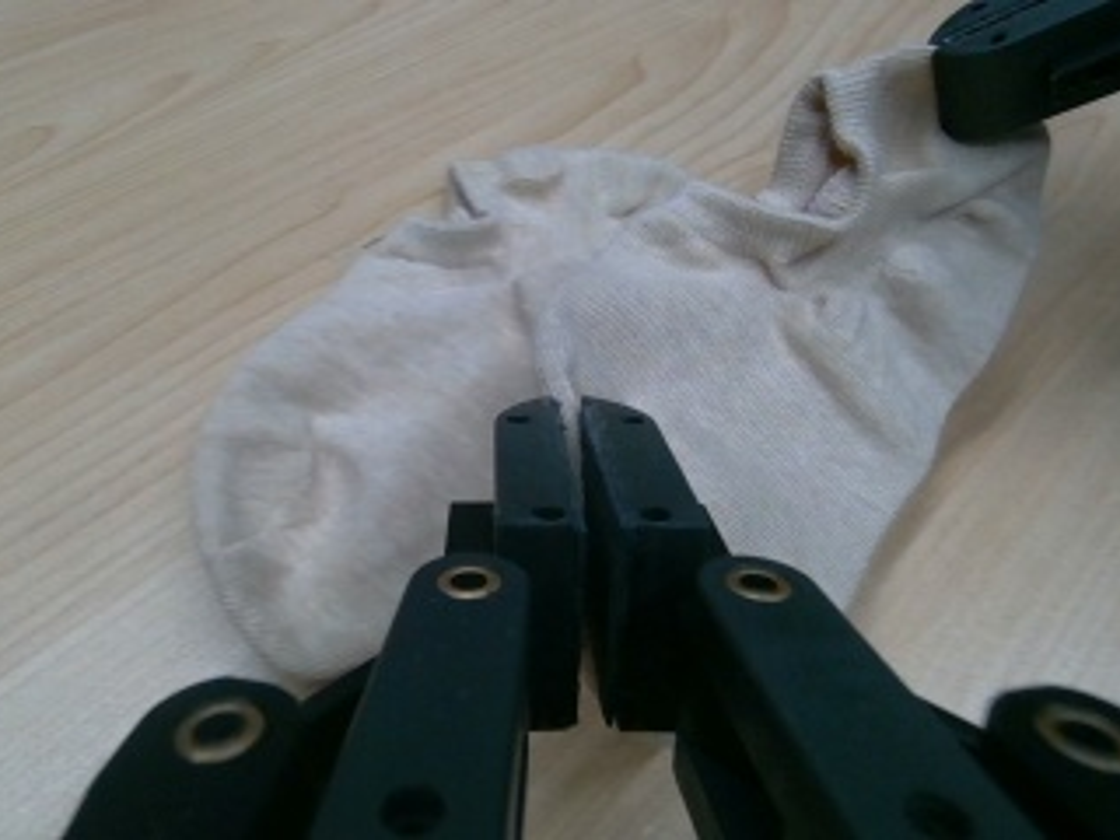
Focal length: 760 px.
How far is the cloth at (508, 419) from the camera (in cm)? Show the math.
Actual span ≈ 19.2 cm
Edge pixels: (196, 501), (1016, 288)
Span in the image = sqrt((1016 - 196)^2 + (501 - 288)^2) = 847 px
Distance from the camera = focal length * actual span / span in the image = 760 * 19.2 / 847 = 17.2 cm
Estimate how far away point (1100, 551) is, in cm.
16.8
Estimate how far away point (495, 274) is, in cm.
19.9
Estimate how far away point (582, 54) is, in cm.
28.6
